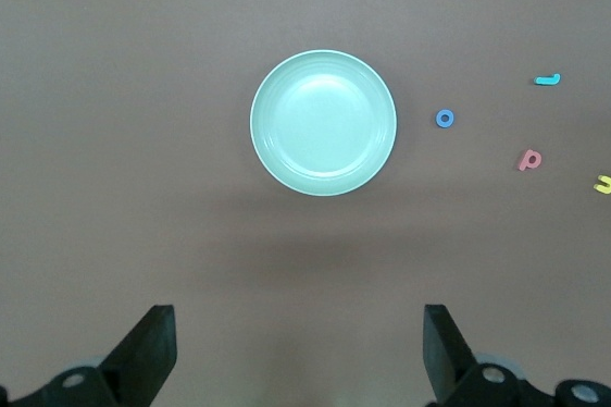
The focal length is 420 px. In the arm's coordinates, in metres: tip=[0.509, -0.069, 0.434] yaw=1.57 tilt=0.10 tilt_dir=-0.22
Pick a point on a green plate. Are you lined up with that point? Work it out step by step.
Green plate: pixel (322, 122)
Spot straight below the gripper: (326, 142)
Offset right in the image ≈ -0.006 m
Offset up in the image ≈ 0.028 m
Image right, in the arm's axes = (cos(yaw), sin(yaw)) = (cos(1.57), sin(1.57)) = (0.001, 1.000)
Image up, in the arm's axes = (-sin(yaw), cos(yaw)) = (-1.000, 0.001)
Move = offset right · image right + offset up · image up = -0.006 · (0.001, 1.000) + 0.028 · (-1.000, 0.001) = (-0.028, -0.006) m
New position = tip + move = (0.509, -0.069) + (-0.028, -0.006) = (0.481, -0.075) m
Distance to move = √((-0.028)² + (-0.006)²) = 0.029 m
Lined up (within 0.02 m)? 0.029 ≥ 0.02, so no
